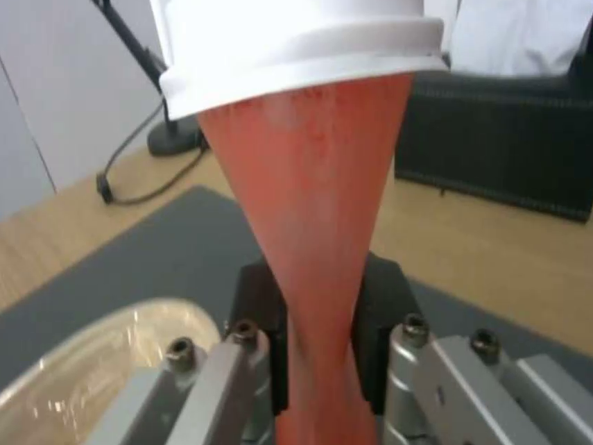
Prompt: Is the spot at [55, 203] farther from the camera than the spot at [263, 287]? Return a boolean.
Response: true

Prompt: What is the Euclidean distance between the spot at [424, 168] and the spot at [589, 76] (centimetres)?
Response: roughly 16.4cm

Prompt: How far is the spot at [263, 287] to the spot at [591, 380] (centimetres)?
Response: Around 24.3cm.

Prompt: Checking: how far is the spot at [591, 380] from my camera right now (centimetres)?
Response: 22.6cm.

Prompt: What distance separates the spot at [589, 76] from the camera (centimetres)?
Response: About 33.8cm from the camera.

Prompt: 20cm: is the spot at [424, 168] farther than that from the camera? Return a boolean.
Response: true

Prompt: Say the depth of the spot at [15, 271]. [centimetres]
Response: Close to 42.8cm.

